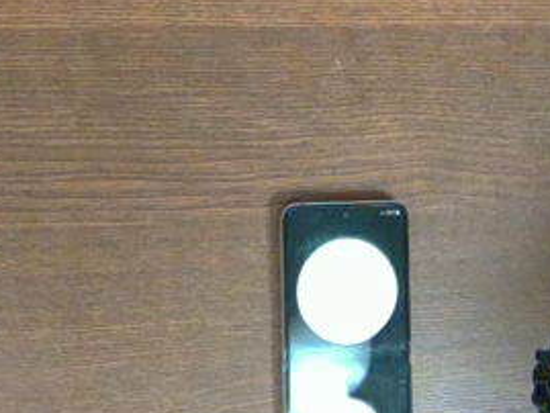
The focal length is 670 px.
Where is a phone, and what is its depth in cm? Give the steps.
Pixel: (344, 264)
Endpoints: (282, 345), (409, 343)
Size in the image = sqrt((409 - 282)^2 + (345 - 343)^2) = 127 px
Physical size: about 7.1 cm
Distance from the camera = focal length * physical size / size in the image = 670 * 7.1 / 127 = 37.5 cm
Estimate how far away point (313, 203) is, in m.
0.361
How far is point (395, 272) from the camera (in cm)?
36.7
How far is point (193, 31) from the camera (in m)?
0.365
